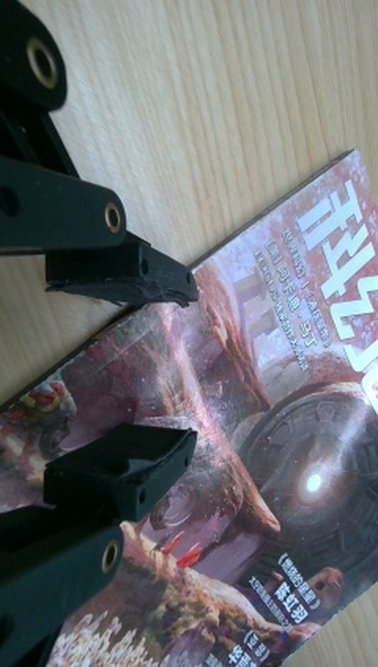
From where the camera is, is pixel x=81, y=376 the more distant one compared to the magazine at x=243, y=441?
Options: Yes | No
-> No
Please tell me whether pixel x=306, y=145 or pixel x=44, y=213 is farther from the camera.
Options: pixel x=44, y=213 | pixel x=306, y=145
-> pixel x=306, y=145
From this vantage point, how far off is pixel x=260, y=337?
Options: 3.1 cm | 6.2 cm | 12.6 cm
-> 12.6 cm
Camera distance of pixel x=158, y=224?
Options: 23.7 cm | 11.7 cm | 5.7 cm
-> 11.7 cm
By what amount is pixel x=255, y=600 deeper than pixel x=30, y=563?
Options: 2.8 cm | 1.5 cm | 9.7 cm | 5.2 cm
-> 9.7 cm
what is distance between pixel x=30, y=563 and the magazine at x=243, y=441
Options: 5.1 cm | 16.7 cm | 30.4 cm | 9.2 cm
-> 9.2 cm
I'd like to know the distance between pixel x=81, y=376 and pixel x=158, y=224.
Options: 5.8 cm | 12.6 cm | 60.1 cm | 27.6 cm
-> 5.8 cm
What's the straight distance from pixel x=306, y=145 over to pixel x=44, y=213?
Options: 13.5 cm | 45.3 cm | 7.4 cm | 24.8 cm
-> 13.5 cm
